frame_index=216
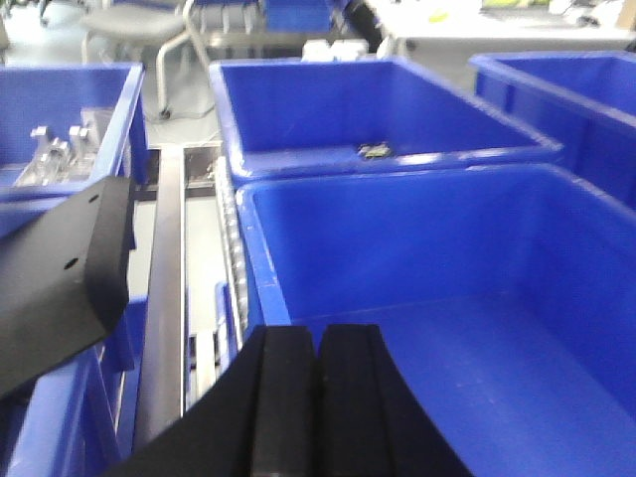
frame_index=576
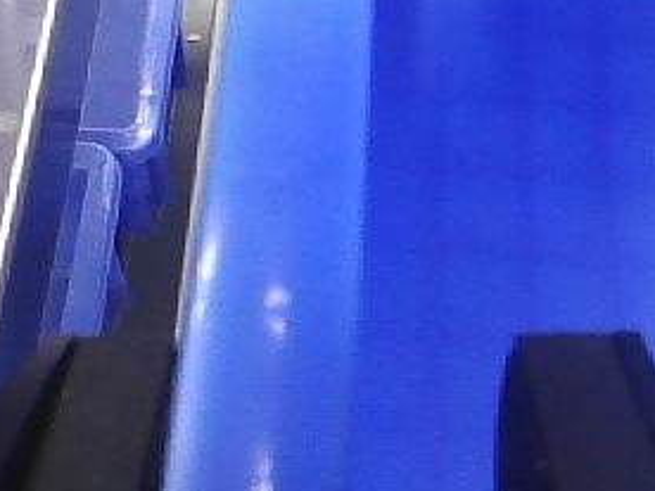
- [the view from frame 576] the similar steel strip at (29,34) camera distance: 28.8 centimeters
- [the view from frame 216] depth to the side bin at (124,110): 58.4 centimeters
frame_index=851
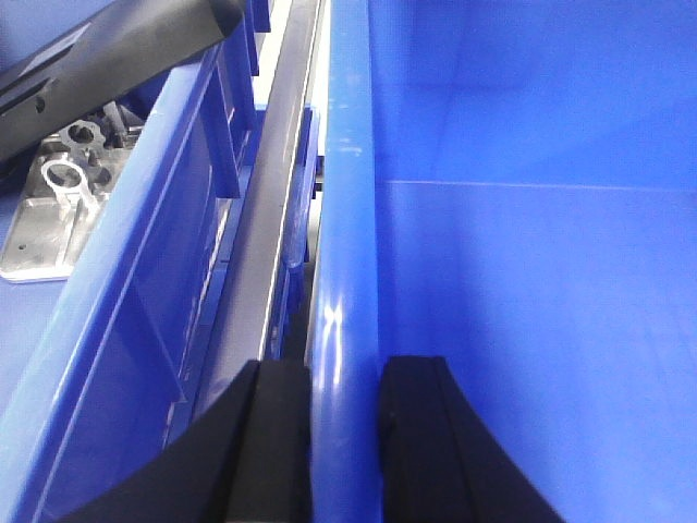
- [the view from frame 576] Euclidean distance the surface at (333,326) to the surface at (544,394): 2.4 centimeters
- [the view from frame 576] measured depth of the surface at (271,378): 11.1 centimeters
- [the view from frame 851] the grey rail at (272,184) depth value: 42.7 centimeters
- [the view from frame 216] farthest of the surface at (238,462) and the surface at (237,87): The surface at (237,87)
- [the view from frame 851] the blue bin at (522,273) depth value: 33.0 centimeters
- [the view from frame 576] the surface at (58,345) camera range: 11.2 centimeters
